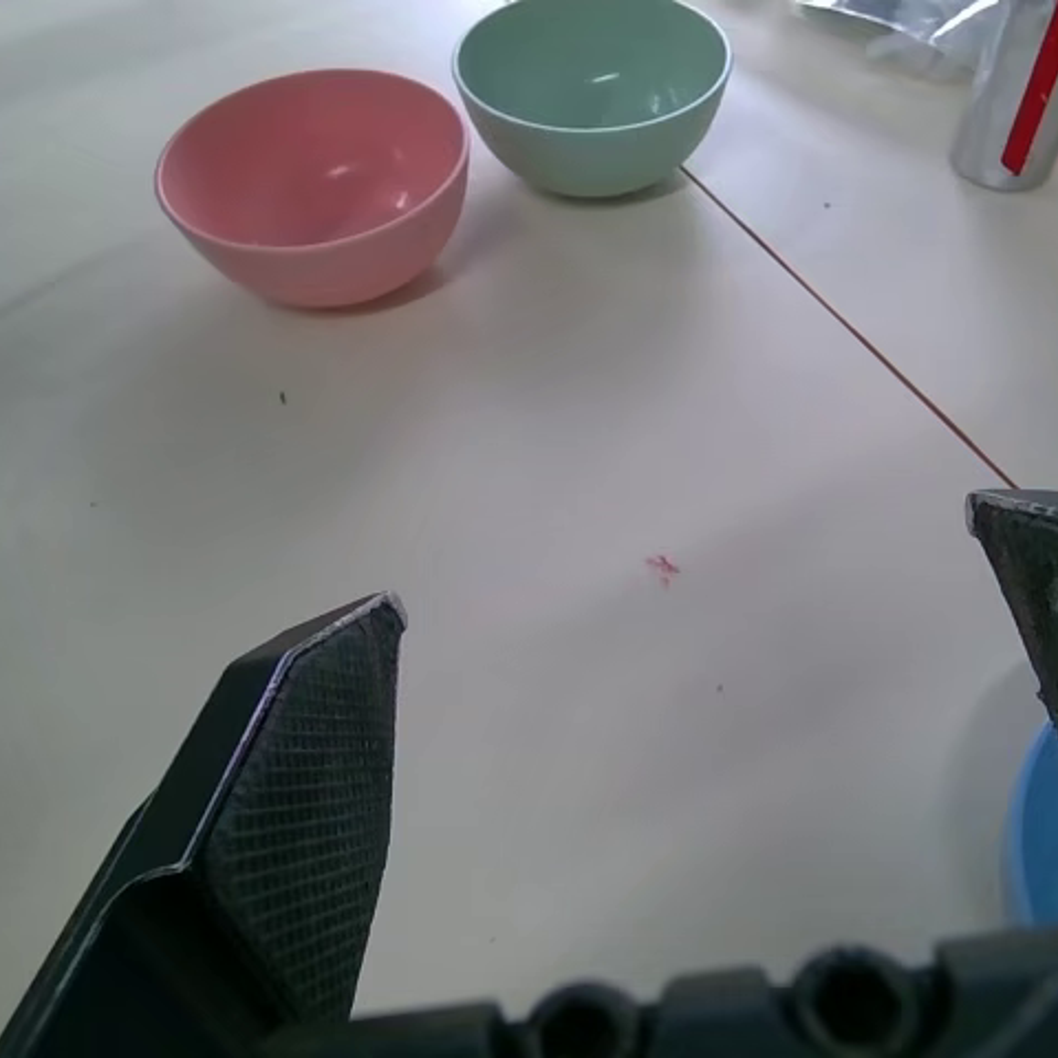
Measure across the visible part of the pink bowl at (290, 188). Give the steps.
True size ≈ 12.3 cm
Endpoints: (157, 188), (463, 188)
Size in pixels = 463 - 157 = 306 px
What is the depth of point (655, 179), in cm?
41.0
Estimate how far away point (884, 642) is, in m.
0.289
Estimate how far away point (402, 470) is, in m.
0.327
